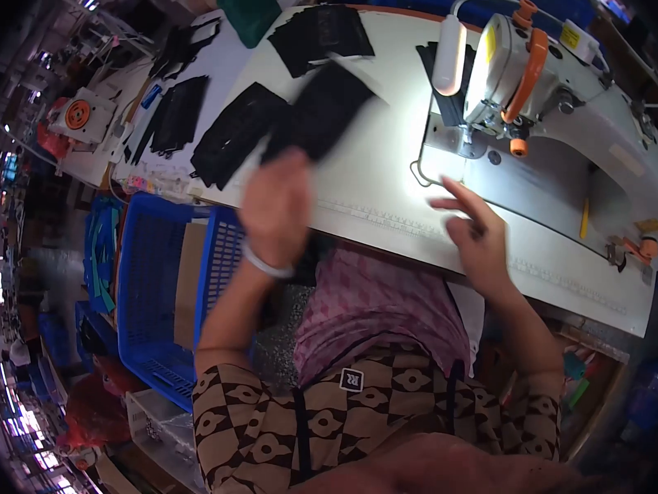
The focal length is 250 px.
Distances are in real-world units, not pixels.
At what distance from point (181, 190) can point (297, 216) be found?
36.1 cm

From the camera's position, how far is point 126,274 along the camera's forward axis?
64.6 centimetres

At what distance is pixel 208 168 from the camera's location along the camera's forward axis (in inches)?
15.64

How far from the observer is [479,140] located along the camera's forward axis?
12.47 inches

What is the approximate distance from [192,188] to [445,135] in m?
0.447

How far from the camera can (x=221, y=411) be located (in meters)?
0.203

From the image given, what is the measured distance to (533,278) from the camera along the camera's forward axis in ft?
0.939

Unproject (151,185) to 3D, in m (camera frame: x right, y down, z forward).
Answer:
(-0.431, -0.149, 0.492)

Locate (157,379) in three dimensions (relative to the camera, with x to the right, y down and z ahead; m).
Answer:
(-0.602, 0.461, 0.644)

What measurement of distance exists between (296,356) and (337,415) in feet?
1.106

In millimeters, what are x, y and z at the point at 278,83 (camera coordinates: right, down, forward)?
(-94, -302, 391)

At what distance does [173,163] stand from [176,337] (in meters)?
0.744

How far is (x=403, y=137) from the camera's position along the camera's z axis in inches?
13.32

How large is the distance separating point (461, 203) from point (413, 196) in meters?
0.099

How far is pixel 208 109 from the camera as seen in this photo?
472 millimetres

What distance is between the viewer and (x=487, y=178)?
1.029 feet

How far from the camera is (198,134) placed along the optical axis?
46.9 cm
